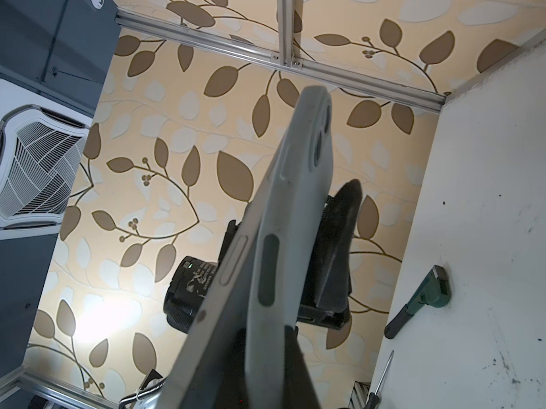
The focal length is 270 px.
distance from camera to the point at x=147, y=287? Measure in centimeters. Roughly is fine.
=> ~77 cm
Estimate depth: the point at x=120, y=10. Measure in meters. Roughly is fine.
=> ~0.75 m
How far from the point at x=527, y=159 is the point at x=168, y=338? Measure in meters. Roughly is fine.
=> ~0.86 m
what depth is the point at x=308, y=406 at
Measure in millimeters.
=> ~64 mm
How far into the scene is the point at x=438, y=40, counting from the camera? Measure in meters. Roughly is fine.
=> ~0.52 m
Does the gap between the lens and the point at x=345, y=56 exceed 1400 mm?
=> nope
